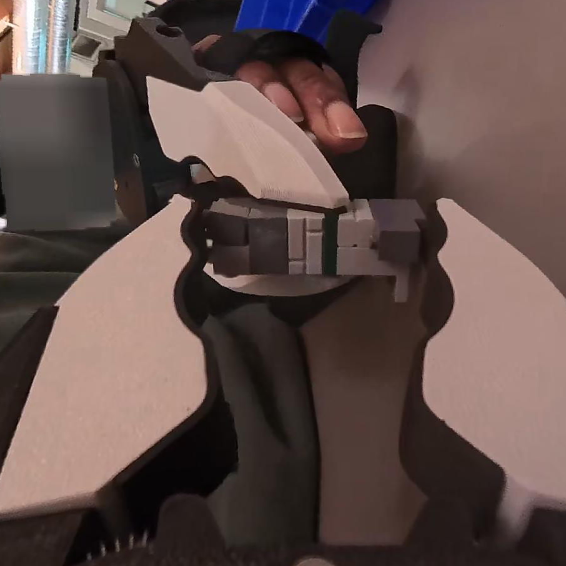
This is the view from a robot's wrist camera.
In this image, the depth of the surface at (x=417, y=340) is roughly 8.7 inches.
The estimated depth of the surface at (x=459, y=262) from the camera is 3.9 inches.
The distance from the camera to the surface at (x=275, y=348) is 13.8 inches.
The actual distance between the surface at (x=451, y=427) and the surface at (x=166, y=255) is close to 2.5 inches.
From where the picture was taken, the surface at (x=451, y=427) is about 2.7 inches away.
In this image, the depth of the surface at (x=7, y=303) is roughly 15.0 inches.
